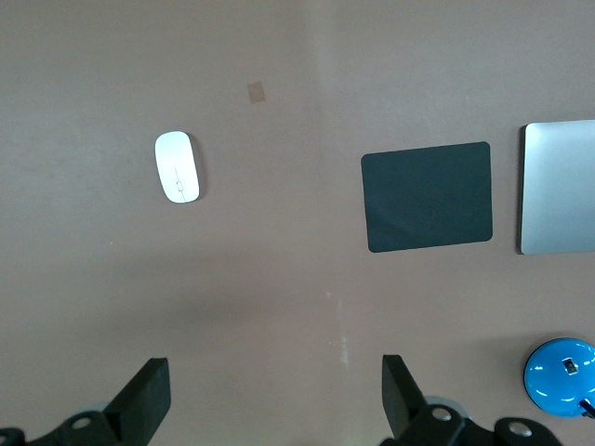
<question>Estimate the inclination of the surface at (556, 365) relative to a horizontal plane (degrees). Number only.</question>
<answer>5</answer>
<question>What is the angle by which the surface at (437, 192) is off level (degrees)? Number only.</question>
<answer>0</answer>
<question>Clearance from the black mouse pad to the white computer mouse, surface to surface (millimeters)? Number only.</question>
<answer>263</answer>
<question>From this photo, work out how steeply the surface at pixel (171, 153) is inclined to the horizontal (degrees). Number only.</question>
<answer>2</answer>
